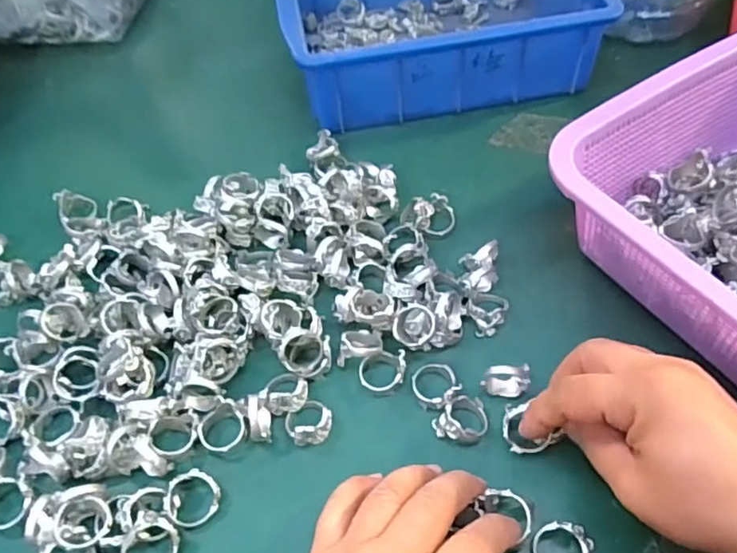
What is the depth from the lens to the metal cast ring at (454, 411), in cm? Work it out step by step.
Edges: (441, 408), (488, 427)
True span across the line of sight ≈ 2.7 cm
Apparent span = √((488 - 441)² + (427 - 408)²) = 51 px
Focal length ≈ 590 px
Distance = focal length · true span / apparent span = 590 · 2.7 / 51 = 31.2 cm
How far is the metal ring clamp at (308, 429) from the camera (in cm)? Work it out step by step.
Edges: (284, 423), (332, 423)
True span across the line of sight ≈ 2.6 cm
Apparent span = 332 - 284 = 48 px
Distance = focal length · true span / apparent span = 590 · 2.6 / 48 = 32.0 cm
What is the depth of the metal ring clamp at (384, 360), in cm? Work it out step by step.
Edges: (358, 370), (405, 370)
True span across the line of sight ≈ 2.7 cm
Apparent span = 405 - 358 = 47 px
Distance = focal length · true span / apparent span = 590 · 2.7 / 47 = 33.9 cm
